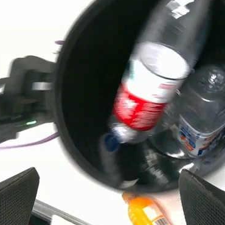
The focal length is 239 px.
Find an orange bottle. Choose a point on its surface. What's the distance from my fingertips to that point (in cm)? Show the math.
Where the fingertips would meet: at (108, 172), depth ≈ 14.9 cm
Orange bottle: at (149, 219), depth ≈ 45.2 cm
Ahead = object depth - fingertip depth = 45.2 - 14.9 = 30.3 cm
Right of the fingertips ≈ 6.7 cm
Down from the fingertips ≈ 12.5 cm
Straight-line distance = √(ahead² + right² + down²) = √(30.3² + 6.7² + 12.5²) = 33.5 cm
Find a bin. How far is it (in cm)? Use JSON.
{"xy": [75, 141], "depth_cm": 30.7}
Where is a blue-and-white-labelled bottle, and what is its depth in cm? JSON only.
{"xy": [203, 126], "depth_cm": 34.3}
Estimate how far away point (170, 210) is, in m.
0.501
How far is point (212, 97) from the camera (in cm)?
32.2
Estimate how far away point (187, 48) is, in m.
0.273
